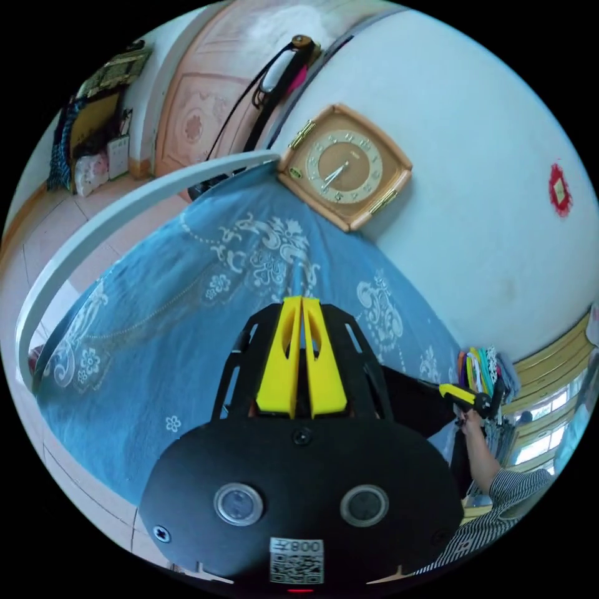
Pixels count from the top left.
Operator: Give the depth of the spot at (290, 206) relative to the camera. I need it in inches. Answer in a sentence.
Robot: The distance between the lens and the spot at (290, 206) is 28.4 in.
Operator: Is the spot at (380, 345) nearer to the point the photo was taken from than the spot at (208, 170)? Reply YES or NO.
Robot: NO
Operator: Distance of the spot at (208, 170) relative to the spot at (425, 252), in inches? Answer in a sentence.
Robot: In the real scene, the spot at (425, 252) and the spot at (208, 170) are separated by 49.3 in, point to point.
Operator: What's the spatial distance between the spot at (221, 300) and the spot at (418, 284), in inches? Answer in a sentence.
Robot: The spot at (418, 284) lies at a distance from the spot at (221, 300) of about 52.5 in.
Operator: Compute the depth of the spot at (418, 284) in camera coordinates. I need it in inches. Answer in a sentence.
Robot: The estimated depth of the spot at (418, 284) from the camera is 45.7 in.
